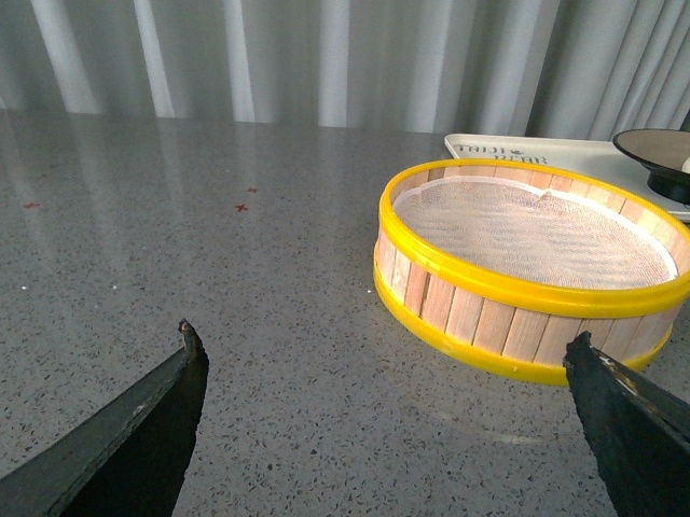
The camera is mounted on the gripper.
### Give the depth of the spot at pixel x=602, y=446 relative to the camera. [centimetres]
8.7 cm

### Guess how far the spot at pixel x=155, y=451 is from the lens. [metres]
0.077 m

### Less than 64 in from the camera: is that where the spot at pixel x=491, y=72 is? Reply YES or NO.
YES

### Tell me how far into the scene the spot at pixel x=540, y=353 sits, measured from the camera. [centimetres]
24.7 cm

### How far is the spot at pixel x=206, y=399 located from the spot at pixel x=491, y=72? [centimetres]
67.5 cm

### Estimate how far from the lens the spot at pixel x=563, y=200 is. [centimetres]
39.3 cm

